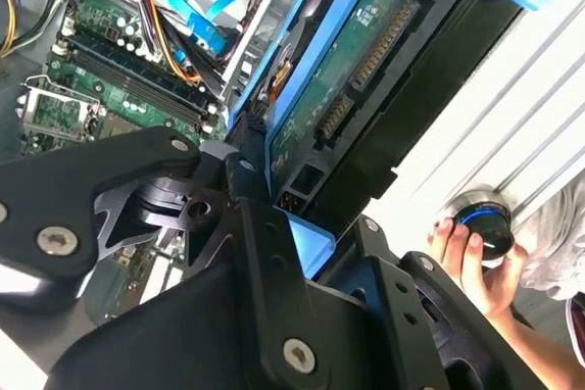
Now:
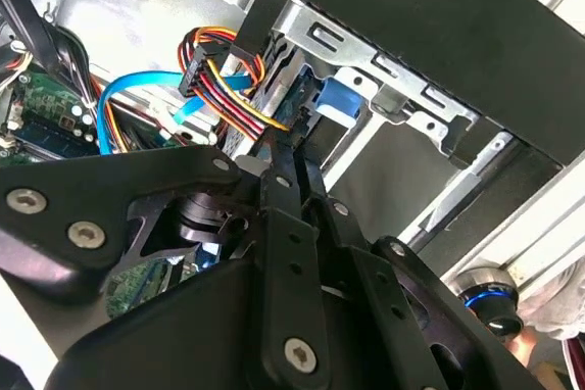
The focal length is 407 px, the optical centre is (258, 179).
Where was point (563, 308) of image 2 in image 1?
[558, 266]
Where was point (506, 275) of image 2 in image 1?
[500, 198]
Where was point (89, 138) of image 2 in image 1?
[130, 47]
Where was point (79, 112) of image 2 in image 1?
[123, 23]
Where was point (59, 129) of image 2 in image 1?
[105, 40]
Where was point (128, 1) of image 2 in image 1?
out of view
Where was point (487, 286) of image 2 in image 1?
[481, 205]
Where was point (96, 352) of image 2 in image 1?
on the gripper
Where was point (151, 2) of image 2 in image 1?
out of view
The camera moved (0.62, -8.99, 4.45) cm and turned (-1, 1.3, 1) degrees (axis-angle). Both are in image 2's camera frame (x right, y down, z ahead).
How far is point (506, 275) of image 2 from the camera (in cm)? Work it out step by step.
Same point in image 1: (500, 198)
Lens distortion: small
Corrected for the turn = (500, 198) rotated by (1, -1.3, -1) degrees = (488, 187)
Disparity in y = 187 - 275 = -88 px
Pixels from centre = 187 - 179 = 8 px
Depth = (focal length * move down - pixels from centre * move ahead) / disparity = (407 * (-8.99) - 8 * 4.45) / (-88) = (-3658.93 - 35.6) / (-88) = -3694.53 / (-88) = 42.0 cm
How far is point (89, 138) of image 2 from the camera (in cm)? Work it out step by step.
Same point in image 1: (130, 47)
Lens distortion: small
Corrected for the turn = (130, 47) rotated by (1, -1.3, -1) degrees = (117, 40)
Disparity in y = 40 - 138 = -98 px
Pixels from centre = 40 - 179 = -139 px
Depth = (focal length * move down - pixels from centre * move ahead) / disparity = (407 * (-8.99) - (-139) * 4.45) / (-98) = (-3658.93 - (-618.55)) / (-98) = -3040.38 / (-98) = 31.0 cm
